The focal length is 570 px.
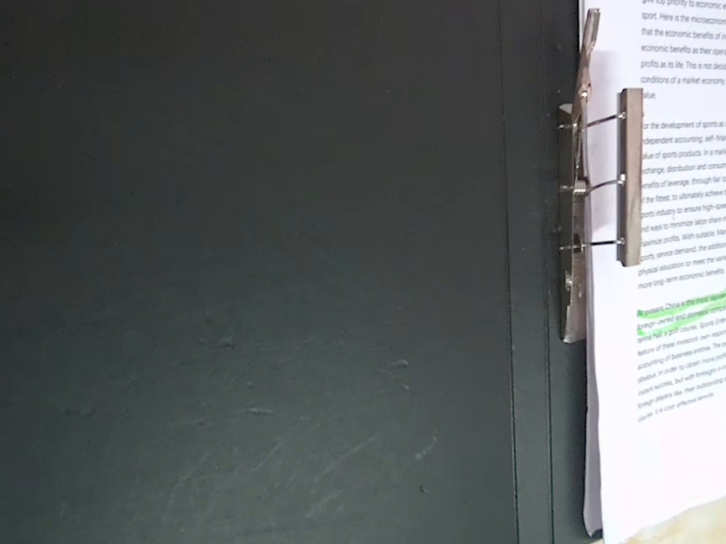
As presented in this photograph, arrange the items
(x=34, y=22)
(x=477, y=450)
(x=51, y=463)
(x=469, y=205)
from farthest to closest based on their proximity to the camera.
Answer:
(x=477, y=450)
(x=469, y=205)
(x=51, y=463)
(x=34, y=22)

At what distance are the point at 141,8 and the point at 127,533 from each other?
0.161 metres

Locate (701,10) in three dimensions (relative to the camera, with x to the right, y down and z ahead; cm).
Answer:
(15.8, -11.5, 23.7)

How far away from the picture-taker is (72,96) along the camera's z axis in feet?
0.614

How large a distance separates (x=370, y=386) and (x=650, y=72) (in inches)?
7.06

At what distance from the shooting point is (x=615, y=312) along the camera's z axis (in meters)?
0.251

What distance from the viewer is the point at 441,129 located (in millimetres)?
217

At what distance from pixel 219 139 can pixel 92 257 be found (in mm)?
51

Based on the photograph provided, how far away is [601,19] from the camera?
0.224 m

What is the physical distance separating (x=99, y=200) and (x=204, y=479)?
96 millimetres

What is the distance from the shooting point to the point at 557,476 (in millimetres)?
260

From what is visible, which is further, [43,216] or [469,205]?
[469,205]

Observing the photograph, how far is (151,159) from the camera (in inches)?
7.73

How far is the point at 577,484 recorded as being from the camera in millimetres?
265

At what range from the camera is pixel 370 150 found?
0.212m

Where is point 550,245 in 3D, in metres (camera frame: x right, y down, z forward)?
(0.083, -0.011, 0.238)

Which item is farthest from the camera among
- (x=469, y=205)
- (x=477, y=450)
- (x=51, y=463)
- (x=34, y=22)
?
(x=477, y=450)

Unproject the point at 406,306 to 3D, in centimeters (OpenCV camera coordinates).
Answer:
(1.9, 1.3, 22.6)

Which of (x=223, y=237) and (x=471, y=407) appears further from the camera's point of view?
(x=471, y=407)

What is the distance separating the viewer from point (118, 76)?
18.9cm

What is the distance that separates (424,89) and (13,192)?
13.2cm

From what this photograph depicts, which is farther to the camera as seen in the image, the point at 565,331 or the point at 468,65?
the point at 565,331

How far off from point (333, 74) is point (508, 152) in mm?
75
